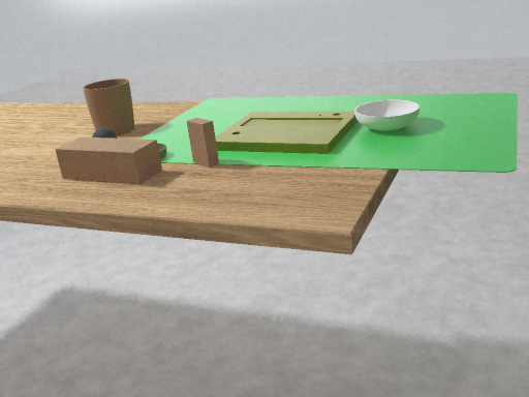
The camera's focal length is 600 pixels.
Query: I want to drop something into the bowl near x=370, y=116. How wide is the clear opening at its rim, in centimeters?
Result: 10.5
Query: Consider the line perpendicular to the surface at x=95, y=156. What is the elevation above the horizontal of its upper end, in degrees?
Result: 2
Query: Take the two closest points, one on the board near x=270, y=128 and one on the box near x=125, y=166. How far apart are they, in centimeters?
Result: 10.2
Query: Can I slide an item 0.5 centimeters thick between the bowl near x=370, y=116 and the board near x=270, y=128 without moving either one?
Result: yes
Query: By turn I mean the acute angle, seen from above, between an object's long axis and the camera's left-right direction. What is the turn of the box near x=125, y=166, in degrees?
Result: 25
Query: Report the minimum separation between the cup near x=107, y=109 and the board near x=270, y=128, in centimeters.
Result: 23.0
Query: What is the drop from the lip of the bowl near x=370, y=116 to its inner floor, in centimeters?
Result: 2.6
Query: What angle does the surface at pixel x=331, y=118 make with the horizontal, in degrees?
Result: 4
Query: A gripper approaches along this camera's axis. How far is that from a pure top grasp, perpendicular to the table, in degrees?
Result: 67
